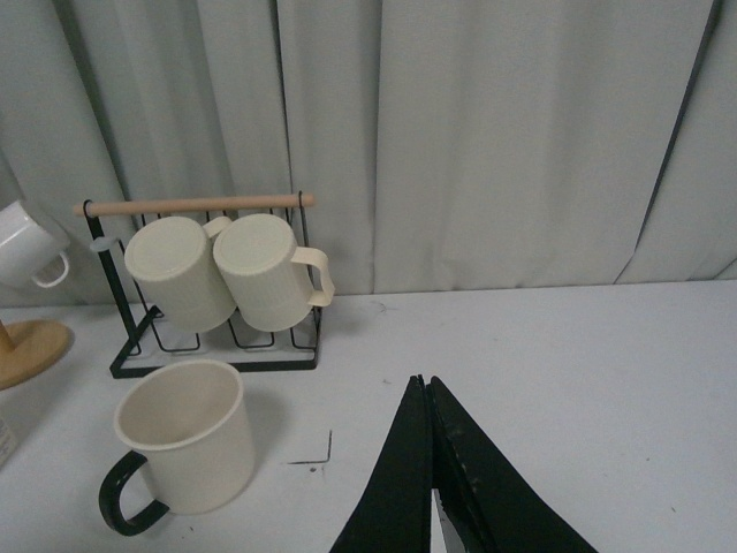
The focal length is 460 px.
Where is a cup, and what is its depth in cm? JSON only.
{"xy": [180, 421], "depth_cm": 38.8}
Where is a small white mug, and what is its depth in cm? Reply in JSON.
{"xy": [35, 241], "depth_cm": 45.9}
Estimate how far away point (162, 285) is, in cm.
39.0
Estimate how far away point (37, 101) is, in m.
0.446
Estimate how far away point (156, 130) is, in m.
0.457
